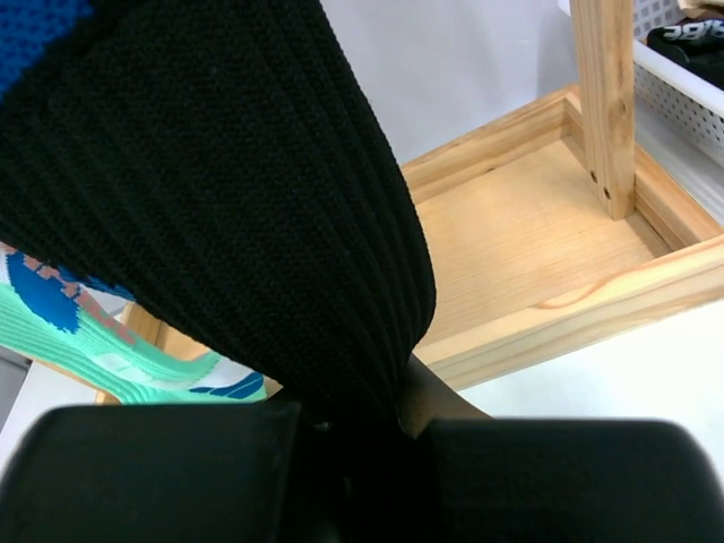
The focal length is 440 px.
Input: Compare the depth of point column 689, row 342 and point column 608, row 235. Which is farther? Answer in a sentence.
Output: Point column 608, row 235, it's more distant.
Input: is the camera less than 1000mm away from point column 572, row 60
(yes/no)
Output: yes
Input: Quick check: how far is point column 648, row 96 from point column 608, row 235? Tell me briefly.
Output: About 139mm.
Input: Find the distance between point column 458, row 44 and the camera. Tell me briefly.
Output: Roughly 473mm from the viewpoint.
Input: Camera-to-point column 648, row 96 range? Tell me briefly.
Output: Estimated at 389mm.
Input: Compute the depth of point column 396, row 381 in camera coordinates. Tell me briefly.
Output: Roughly 88mm from the viewpoint.
